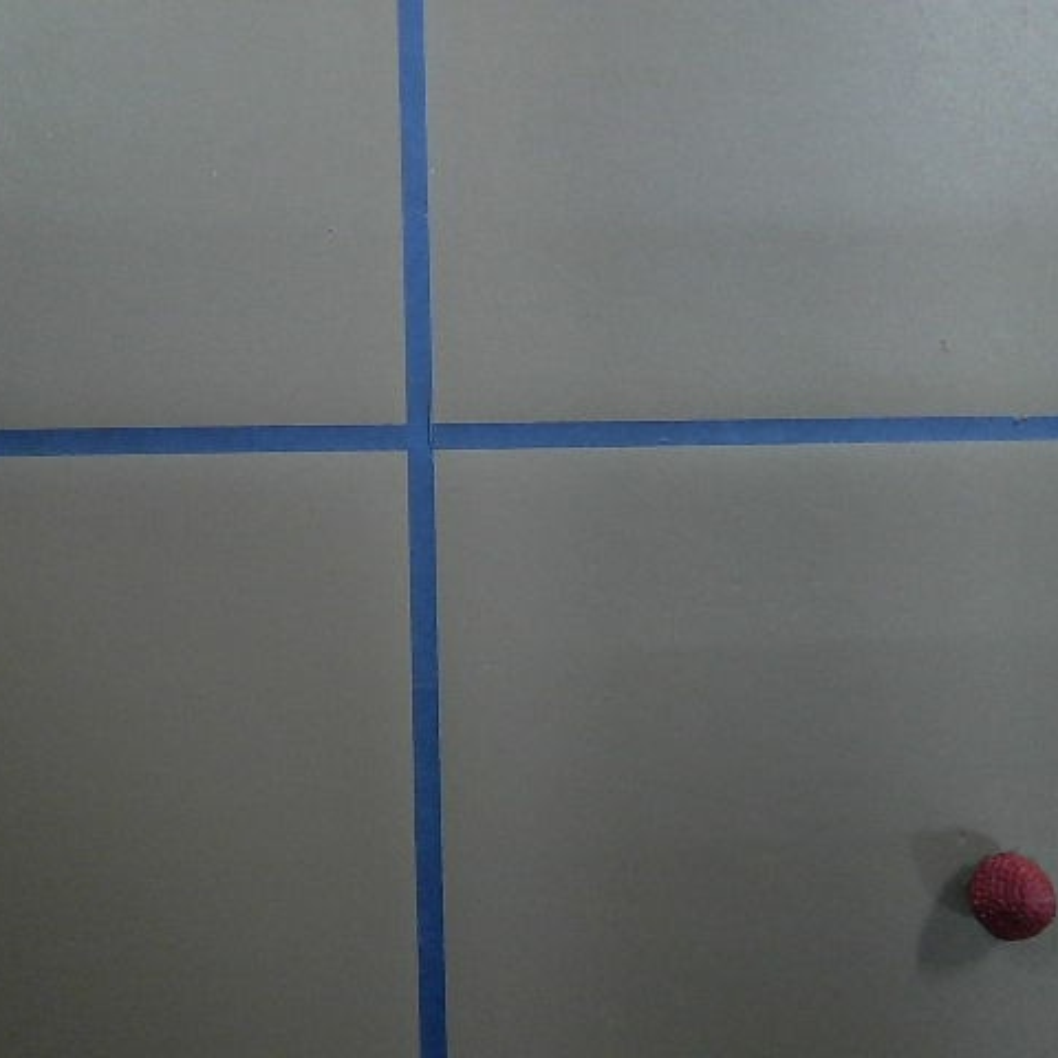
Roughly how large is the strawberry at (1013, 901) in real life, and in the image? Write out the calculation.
Real size: about 3.0 cm
Edges: (1013, 854), (1013, 940)
Size in the image = 940 - 854 = 86 px
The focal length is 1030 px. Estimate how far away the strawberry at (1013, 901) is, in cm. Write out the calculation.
Depth = focal length * real size / size in the image = 1030 * 3.0 / 86 = 35.9 cm
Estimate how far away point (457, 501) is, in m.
0.385
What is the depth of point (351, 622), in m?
0.380
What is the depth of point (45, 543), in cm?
37.3
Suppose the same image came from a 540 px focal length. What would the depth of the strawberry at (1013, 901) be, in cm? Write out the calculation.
Depth = focal length * real size / size in the image = 540 * 3.0 / 86 = 18.8 cm
